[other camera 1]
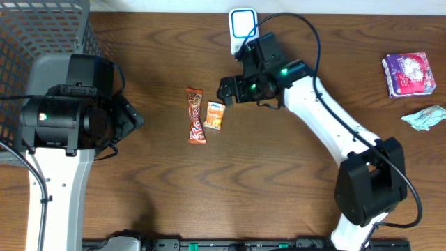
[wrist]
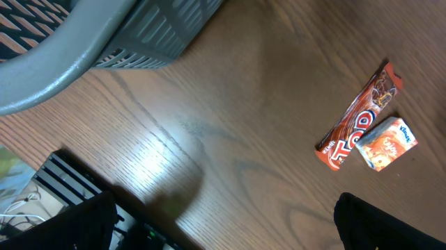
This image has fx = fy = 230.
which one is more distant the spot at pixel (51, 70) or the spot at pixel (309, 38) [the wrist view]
spot at pixel (309, 38)
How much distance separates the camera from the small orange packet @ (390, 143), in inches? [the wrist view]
13.1
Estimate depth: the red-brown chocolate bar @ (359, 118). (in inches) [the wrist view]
13.5
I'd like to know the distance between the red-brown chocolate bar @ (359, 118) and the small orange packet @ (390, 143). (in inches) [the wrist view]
2.2
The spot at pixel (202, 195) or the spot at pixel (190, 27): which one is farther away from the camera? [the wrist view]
spot at pixel (202, 195)
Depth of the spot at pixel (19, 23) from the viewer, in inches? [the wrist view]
8.5
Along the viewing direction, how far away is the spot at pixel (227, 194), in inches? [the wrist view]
14.9
